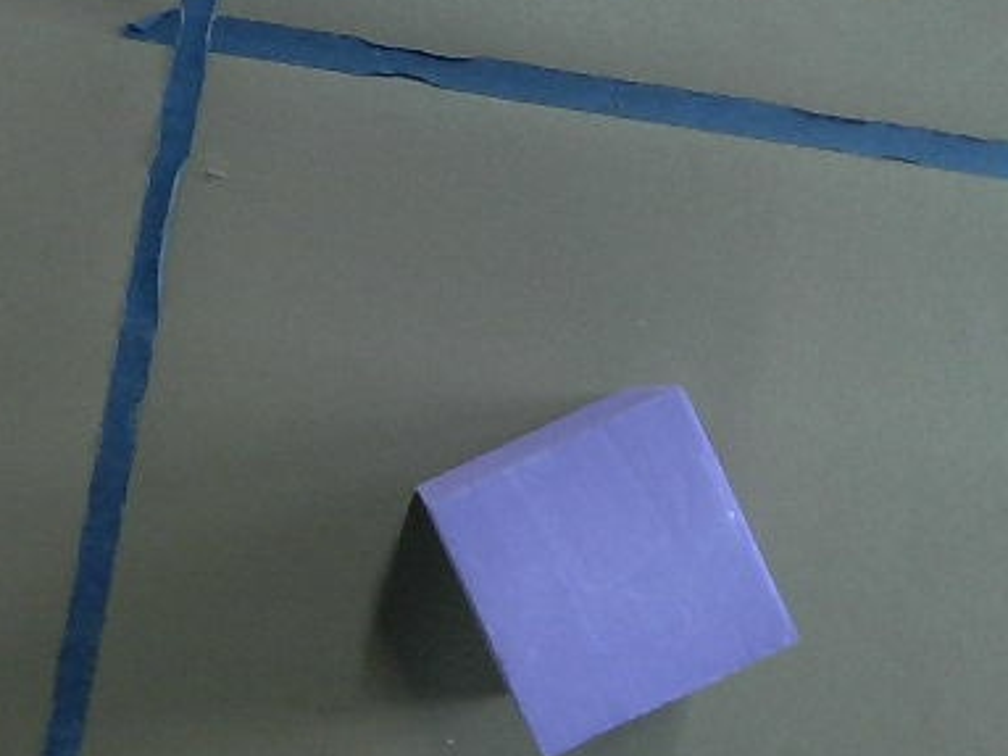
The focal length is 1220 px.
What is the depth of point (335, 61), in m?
0.322
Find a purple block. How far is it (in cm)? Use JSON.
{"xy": [598, 538], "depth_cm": 25.8}
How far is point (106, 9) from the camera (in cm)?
32.2
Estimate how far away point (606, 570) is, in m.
0.258
